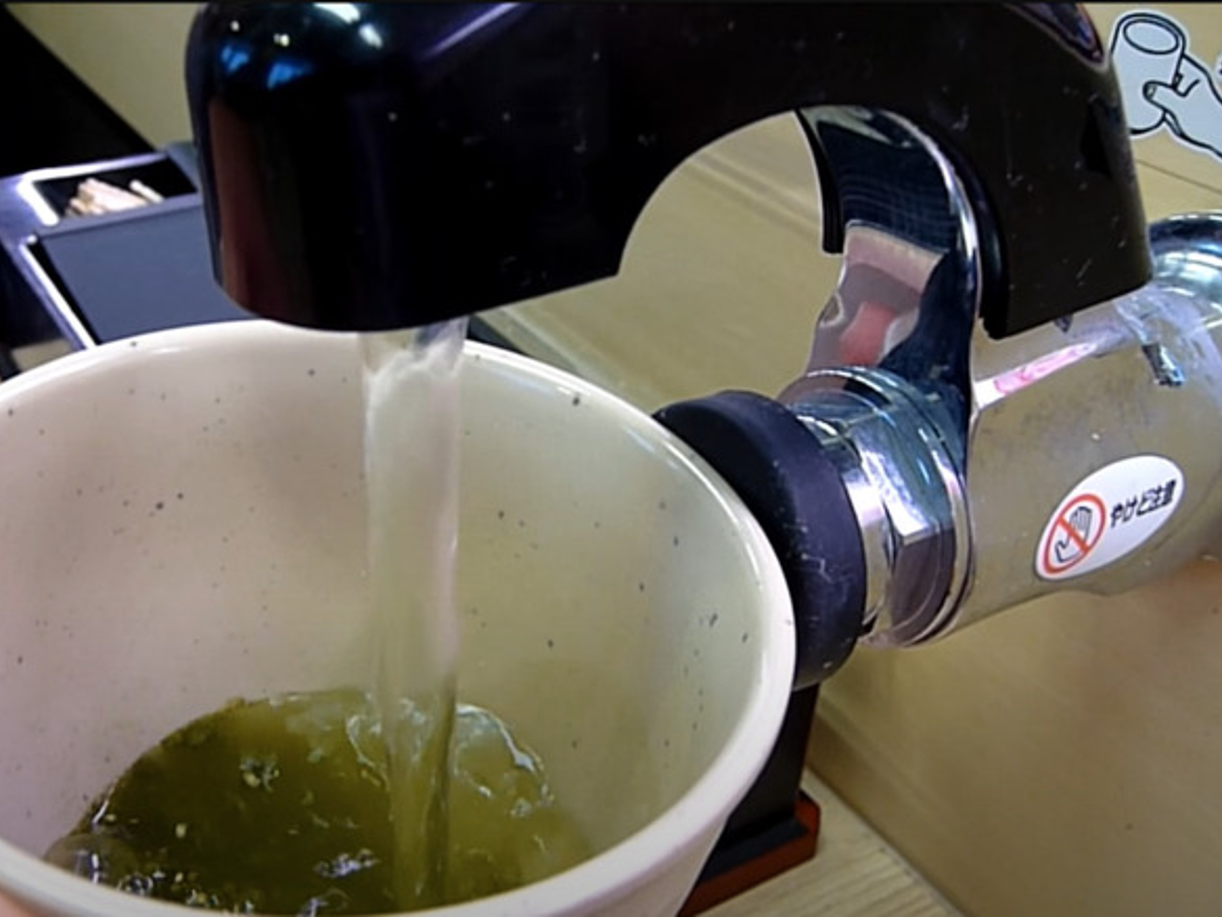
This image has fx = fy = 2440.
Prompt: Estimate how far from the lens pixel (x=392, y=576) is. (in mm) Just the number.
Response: 317

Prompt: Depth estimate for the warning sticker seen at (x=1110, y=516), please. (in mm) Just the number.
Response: 306

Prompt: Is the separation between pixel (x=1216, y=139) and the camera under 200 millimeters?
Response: no

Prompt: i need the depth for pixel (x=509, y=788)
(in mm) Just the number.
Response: 346

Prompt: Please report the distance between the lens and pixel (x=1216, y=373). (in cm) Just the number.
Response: 30.2

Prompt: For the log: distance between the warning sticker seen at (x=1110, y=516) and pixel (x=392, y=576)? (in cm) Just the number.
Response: 9.1

